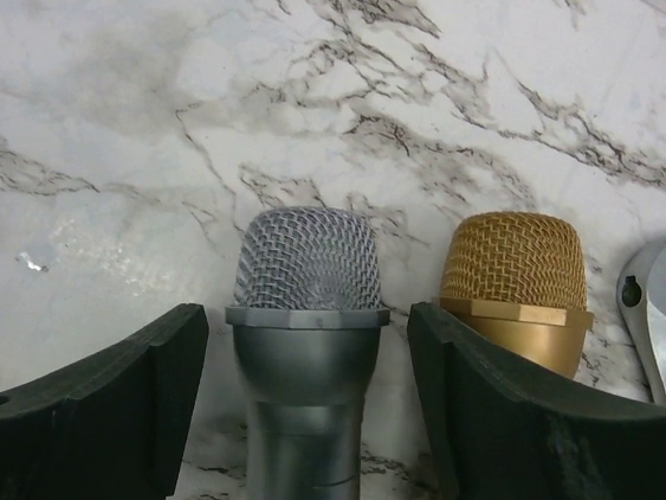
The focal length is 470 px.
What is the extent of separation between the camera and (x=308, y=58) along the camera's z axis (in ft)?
0.60

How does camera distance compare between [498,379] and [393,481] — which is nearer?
[498,379]

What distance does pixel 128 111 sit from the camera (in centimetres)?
16.7

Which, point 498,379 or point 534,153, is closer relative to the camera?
point 498,379

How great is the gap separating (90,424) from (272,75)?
142mm

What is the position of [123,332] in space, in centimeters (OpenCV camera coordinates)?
(-7.2, 2.8, 15.7)

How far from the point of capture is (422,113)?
18.7cm

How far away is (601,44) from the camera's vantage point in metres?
0.21

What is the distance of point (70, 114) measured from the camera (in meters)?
0.16

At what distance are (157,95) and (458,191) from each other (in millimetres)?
120

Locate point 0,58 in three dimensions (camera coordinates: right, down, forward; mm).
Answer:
(-119, -68, 162)

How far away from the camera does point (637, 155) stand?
20.1 centimetres

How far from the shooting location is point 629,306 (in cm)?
18.3

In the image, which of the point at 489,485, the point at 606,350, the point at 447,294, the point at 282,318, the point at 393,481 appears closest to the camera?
the point at 489,485

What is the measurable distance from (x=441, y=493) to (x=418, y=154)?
121mm

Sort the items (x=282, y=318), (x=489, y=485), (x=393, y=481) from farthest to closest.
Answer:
1. (x=393, y=481)
2. (x=282, y=318)
3. (x=489, y=485)

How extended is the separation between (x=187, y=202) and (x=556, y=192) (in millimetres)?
147

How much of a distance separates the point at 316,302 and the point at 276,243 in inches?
0.80

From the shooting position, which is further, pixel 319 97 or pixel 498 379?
pixel 319 97

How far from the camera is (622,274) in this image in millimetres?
189

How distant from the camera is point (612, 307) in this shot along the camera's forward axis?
0.19 m

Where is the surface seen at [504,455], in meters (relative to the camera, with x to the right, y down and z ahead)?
(0.026, 0.032, 0.071)

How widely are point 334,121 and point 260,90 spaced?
3.0 cm
